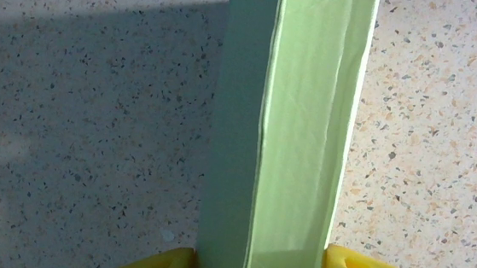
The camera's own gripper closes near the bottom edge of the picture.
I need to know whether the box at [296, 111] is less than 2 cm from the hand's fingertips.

no

